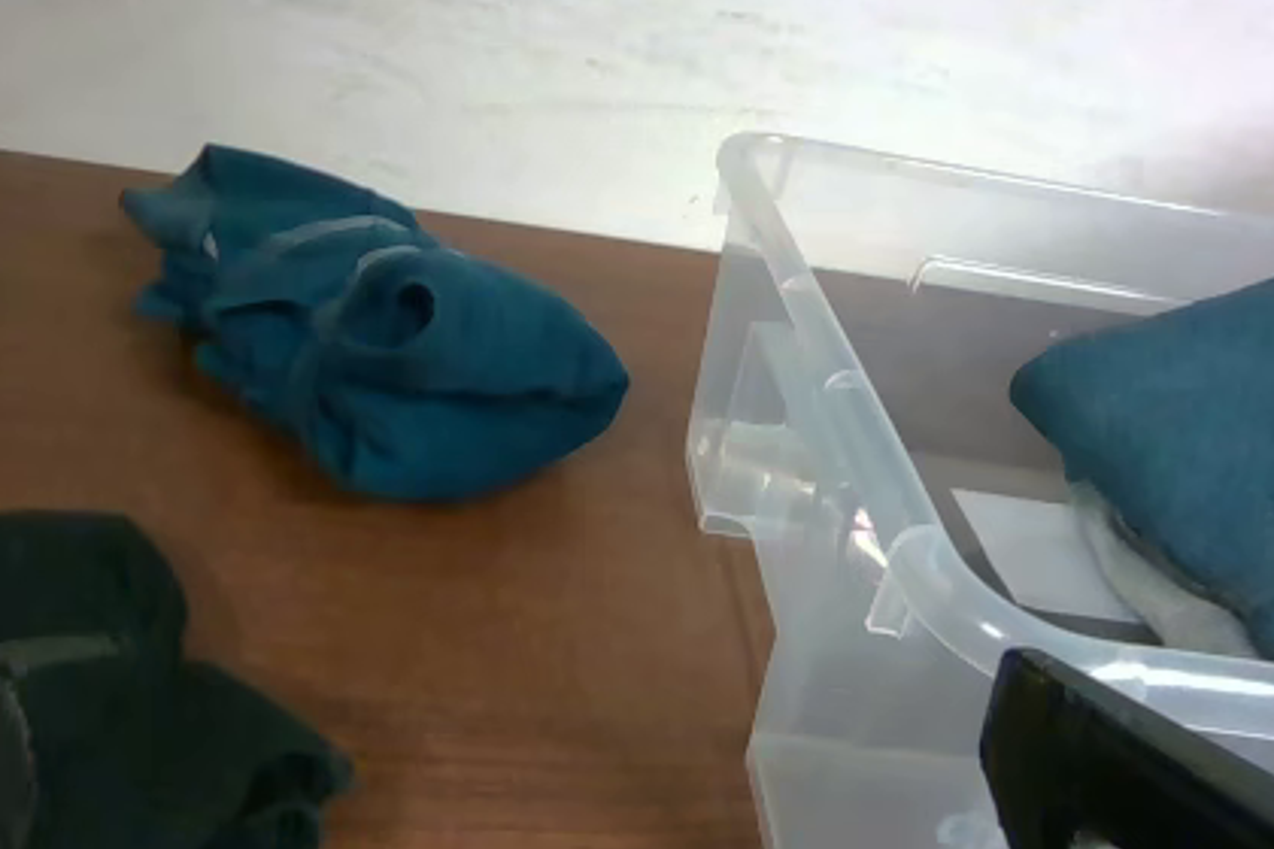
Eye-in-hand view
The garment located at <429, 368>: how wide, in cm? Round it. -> Best guess: 11 centimeters.
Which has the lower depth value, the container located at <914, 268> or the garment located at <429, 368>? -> The garment.
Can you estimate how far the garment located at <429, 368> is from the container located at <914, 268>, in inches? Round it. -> Best guess: 8 inches.
